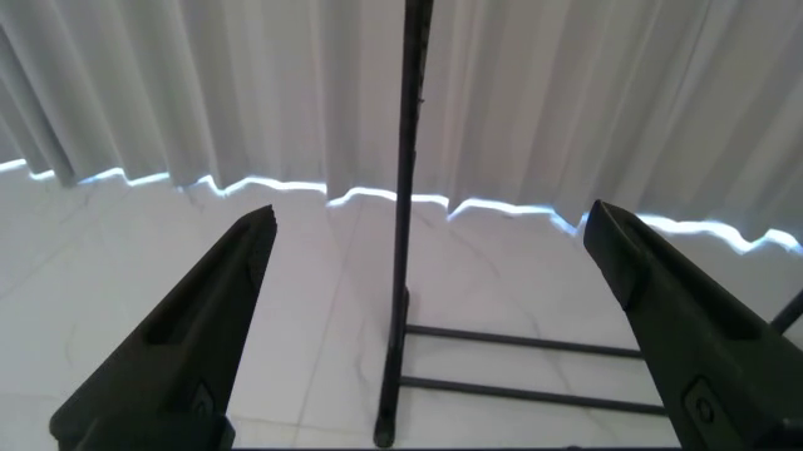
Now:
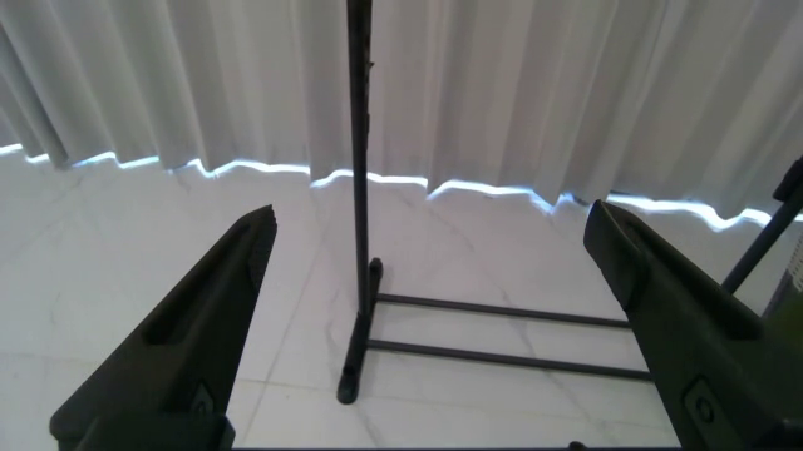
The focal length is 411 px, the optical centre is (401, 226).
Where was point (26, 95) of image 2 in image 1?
[31, 110]
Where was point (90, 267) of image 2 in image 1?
[103, 296]
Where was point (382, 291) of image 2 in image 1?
[409, 321]
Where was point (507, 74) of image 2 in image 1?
[534, 94]
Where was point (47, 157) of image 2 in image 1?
[52, 173]
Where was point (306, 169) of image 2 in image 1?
[322, 187]
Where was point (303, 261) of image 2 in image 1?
[325, 288]
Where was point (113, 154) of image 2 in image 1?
[121, 170]
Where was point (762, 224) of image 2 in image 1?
[786, 246]
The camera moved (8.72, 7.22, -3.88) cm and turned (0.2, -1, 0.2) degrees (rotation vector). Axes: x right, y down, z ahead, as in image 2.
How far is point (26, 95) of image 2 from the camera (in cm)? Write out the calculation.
Same point in image 1: (31, 110)
Lens distortion: too large to triangulate
Depth: about 127.9 cm
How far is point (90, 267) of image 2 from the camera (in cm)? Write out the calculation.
Same point in image 1: (103, 296)
Lens distortion: small
Corrected for the turn = (103, 296) rotated by (-0.2, 1, -0.2) degrees = (114, 298)
Parallax in y = 298 - 267 = 31 px
Pixels from centre = 298 - 226 = 72 px
Depth = (focal length * move down - pixels from centre * move ahead) / parallax = (411 * 7.22 - 72 * (-3.88)) / 31 = (2967.42 - (-279.36)) / 31 = 3246.78 / 31 = 104.7 cm
